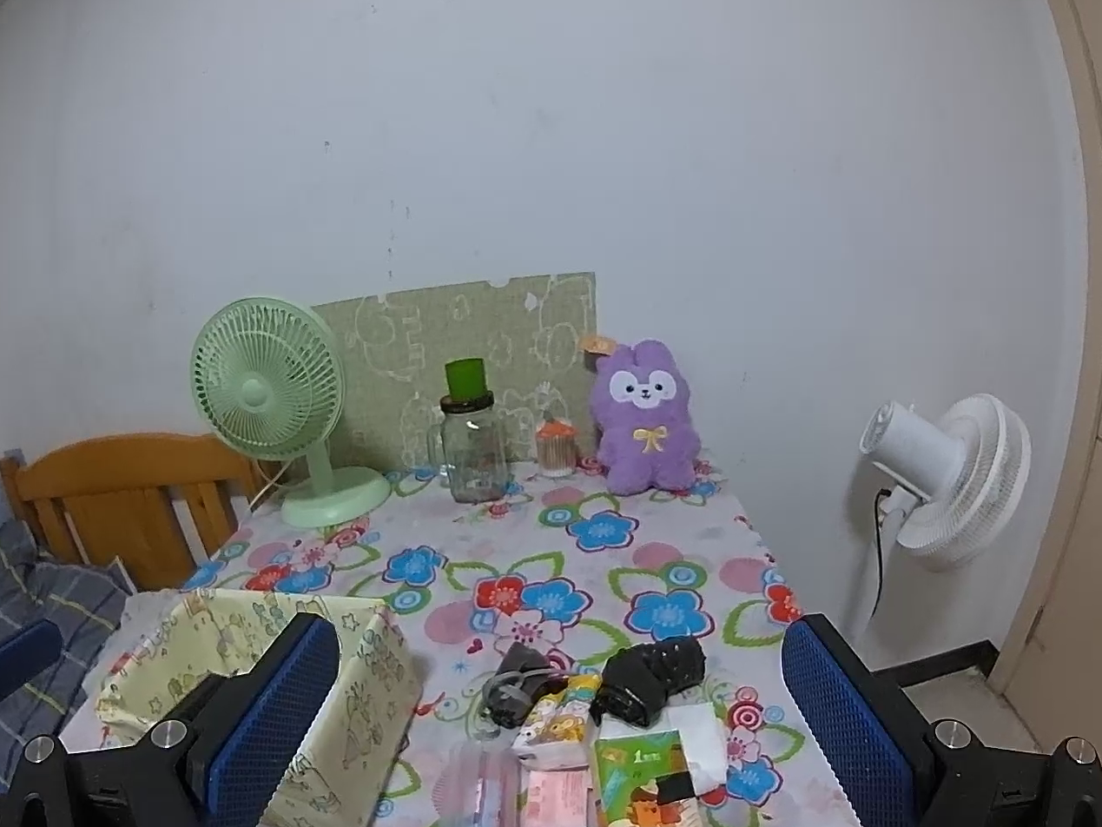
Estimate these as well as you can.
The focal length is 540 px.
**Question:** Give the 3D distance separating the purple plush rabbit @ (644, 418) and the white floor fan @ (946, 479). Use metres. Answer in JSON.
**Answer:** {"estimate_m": 0.467}

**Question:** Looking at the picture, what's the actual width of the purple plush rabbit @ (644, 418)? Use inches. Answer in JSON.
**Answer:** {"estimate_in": 5.2}

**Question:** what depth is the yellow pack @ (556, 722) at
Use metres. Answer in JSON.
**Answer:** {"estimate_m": 0.320}

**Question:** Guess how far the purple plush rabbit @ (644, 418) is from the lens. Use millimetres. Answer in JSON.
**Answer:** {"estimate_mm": 691}

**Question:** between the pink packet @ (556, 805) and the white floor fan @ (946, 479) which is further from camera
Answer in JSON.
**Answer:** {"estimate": "white floor fan"}

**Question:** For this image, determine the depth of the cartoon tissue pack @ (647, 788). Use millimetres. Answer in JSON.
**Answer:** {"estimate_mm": 256}

